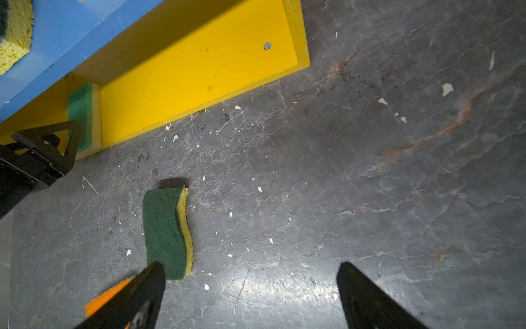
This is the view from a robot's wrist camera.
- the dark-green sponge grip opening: 3 inches.
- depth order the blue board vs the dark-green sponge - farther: The dark-green sponge.
